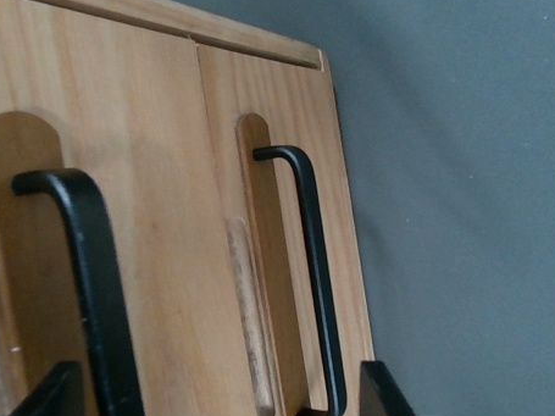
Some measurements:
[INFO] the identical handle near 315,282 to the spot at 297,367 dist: 54 millimetres.
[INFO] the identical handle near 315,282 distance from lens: 280 millimetres.
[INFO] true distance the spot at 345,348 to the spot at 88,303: 252 millimetres.
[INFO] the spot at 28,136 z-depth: 159 millimetres.
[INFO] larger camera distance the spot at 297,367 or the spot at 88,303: The spot at 297,367.
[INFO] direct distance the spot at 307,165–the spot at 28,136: 153 millimetres.
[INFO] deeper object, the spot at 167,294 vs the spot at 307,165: The spot at 307,165.
